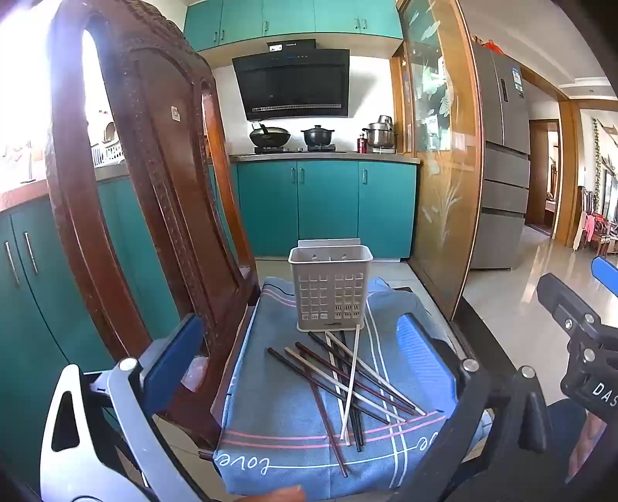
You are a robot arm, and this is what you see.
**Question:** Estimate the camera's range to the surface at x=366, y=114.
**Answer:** 1.85 meters

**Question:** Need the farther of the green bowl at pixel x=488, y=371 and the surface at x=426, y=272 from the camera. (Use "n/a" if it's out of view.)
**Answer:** n/a

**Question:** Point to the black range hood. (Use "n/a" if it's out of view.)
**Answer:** x=292, y=87

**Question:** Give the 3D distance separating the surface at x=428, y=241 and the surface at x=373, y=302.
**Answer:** 1.12 meters

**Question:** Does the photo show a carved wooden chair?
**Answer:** yes

